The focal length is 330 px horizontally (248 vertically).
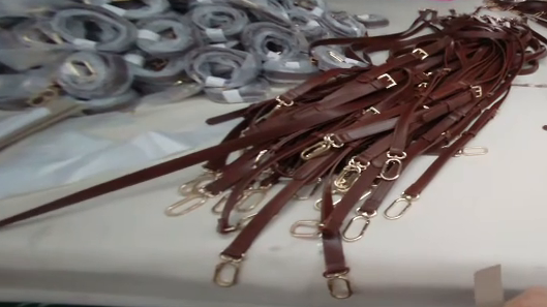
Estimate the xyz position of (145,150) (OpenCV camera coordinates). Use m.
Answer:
(-0.149, -0.006, 0.633)

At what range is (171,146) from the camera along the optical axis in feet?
2.08

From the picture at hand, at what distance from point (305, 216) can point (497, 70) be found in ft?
1.66

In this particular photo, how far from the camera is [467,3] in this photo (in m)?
1.17

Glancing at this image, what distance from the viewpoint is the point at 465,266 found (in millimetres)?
332

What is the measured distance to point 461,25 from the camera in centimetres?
87.3

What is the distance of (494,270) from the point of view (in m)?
0.22

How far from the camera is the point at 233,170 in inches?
21.90

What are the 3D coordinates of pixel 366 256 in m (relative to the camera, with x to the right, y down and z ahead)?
(0.089, 0.155, 0.390)

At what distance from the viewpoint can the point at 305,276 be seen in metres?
0.42

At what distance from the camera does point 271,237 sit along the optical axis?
0.45m

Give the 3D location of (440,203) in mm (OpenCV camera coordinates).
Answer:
(184, 87, 400)

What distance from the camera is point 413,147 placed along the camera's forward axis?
1.560 ft
